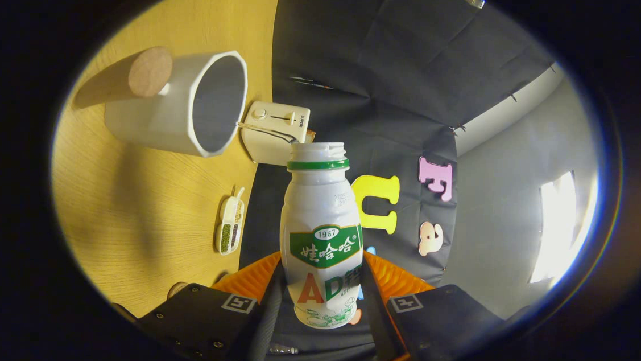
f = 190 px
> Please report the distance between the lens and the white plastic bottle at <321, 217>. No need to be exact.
0.10 m
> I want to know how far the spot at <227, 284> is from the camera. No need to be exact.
0.09 m
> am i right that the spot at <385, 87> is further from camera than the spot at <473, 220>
no
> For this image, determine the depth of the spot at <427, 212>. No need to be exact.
1.07 m
